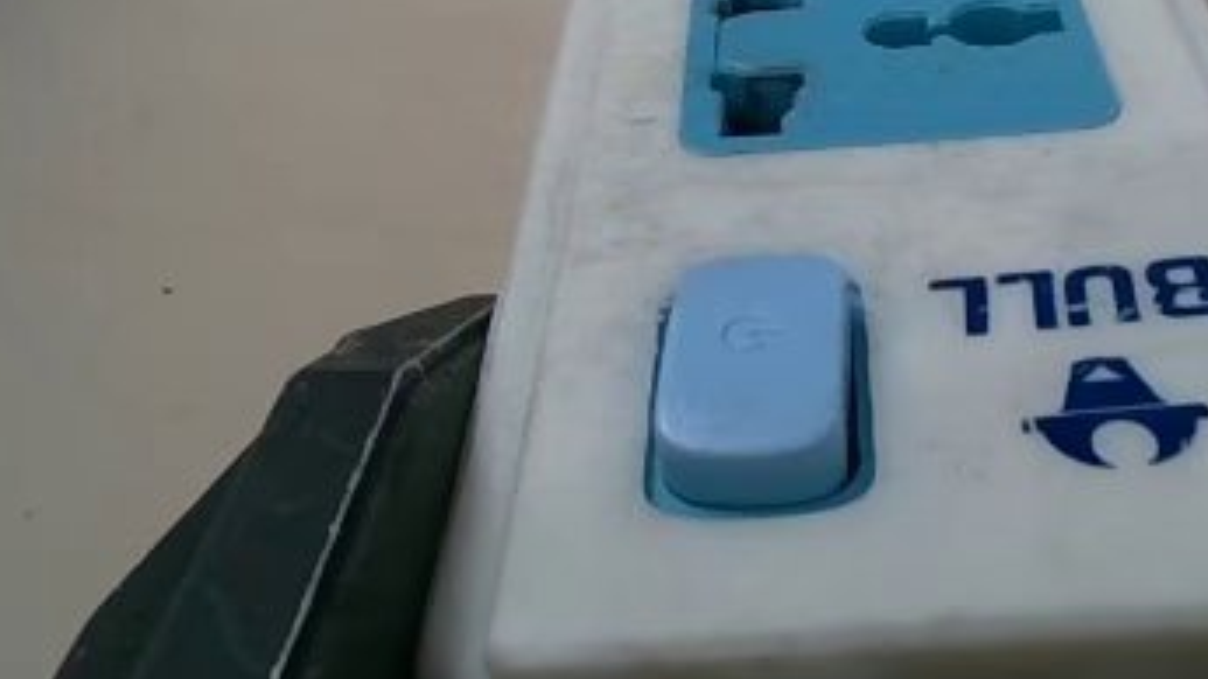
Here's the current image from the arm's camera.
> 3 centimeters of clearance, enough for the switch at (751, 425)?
Yes.
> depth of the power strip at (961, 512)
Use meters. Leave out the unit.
0.069
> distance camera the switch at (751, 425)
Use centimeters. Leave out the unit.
7.0
